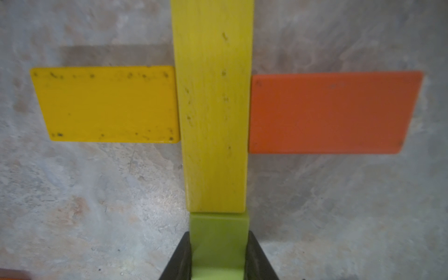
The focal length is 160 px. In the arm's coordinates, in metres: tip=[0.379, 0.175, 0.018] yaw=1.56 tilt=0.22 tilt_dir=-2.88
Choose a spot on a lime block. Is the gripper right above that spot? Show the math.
Lime block: pixel (218, 244)
Where the gripper would land: (218, 237)
Offset right in the image ≈ 0.002 m
Offset up in the image ≈ 0.010 m (as if seen from straight overhead; perspective puts the point's pixel below the landing spot)
Image right, in the arm's axes = (cos(yaw), sin(yaw)) = (cos(1.56), sin(1.56)) = (0.011, 1.000)
Image up, in the arm's axes = (-sin(yaw), cos(yaw)) = (-1.000, 0.011)
Move = offset right · image right + offset up · image up = 0.002 · (0.011, 1.000) + 0.010 · (-1.000, 0.011) = (-0.010, 0.002) m
Target = tip + move = (0.379, 0.175) + (-0.010, 0.002) = (0.369, 0.177) m
Distance to move = √((-0.010)² + 0.002²) = 0.010 m
Lined up (within 0.02 m)? 0.010 < 0.02, so yes
